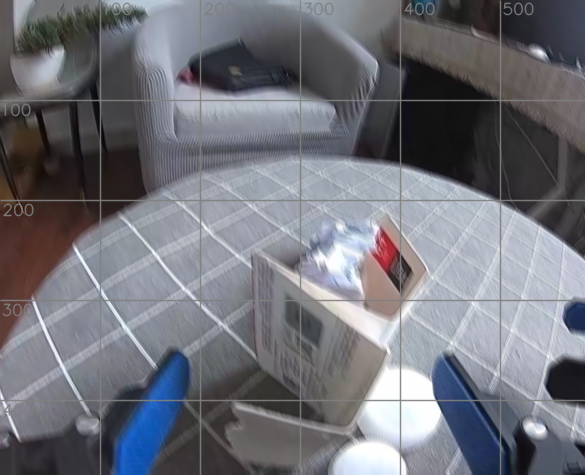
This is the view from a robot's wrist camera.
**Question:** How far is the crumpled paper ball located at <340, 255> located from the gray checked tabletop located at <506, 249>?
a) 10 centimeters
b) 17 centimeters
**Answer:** b) 17 centimeters

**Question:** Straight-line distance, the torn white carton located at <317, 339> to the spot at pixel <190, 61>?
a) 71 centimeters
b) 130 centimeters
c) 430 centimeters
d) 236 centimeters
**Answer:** b) 130 centimeters

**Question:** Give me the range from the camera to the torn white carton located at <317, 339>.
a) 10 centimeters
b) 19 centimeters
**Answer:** a) 10 centimeters

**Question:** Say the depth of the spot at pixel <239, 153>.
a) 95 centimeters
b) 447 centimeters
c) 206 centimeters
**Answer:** a) 95 centimeters

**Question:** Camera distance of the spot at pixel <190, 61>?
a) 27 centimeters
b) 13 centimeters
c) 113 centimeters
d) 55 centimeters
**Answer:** c) 113 centimeters

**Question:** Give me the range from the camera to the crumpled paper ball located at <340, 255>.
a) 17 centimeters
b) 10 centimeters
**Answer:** a) 17 centimeters

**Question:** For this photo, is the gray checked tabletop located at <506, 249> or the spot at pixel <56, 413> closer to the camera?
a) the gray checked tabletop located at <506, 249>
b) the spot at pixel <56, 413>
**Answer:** b) the spot at pixel <56, 413>

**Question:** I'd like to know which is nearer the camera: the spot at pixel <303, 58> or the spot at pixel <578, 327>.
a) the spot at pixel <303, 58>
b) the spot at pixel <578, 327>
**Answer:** b) the spot at pixel <578, 327>

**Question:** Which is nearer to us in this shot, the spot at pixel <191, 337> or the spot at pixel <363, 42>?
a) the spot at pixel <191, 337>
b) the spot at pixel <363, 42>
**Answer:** a) the spot at pixel <191, 337>

